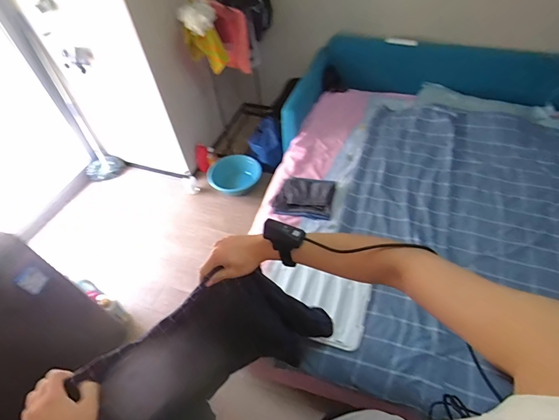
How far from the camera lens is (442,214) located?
4.715 feet

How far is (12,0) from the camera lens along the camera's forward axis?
64.49 inches

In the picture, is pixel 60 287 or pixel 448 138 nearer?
pixel 60 287

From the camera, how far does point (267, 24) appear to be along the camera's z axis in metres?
2.038

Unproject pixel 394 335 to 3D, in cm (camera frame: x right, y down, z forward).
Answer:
(41.1, 44.8, 116.4)

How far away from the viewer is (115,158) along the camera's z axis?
2.388 m

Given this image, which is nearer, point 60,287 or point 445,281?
point 445,281

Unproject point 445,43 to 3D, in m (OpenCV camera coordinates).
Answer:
(0.838, -0.840, 1.639)

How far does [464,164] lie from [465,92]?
1.474 feet

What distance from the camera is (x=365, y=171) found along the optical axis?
1.651m

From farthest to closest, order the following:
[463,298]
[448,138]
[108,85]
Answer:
[108,85] → [448,138] → [463,298]

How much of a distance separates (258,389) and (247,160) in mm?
1387

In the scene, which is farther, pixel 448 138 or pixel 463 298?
pixel 448 138

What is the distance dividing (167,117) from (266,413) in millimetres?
1680

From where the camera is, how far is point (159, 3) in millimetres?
1776

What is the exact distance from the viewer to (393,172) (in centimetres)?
165.6

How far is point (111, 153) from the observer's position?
2.361 m

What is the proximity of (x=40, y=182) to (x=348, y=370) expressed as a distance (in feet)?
7.289

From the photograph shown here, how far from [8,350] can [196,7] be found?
62.50 inches

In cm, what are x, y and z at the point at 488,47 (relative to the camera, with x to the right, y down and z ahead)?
(97.3, -75.4, 150.8)

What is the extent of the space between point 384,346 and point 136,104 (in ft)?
6.201

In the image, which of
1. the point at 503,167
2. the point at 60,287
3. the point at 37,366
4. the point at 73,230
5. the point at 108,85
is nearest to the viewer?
the point at 37,366

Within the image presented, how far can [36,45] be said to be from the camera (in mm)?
1825
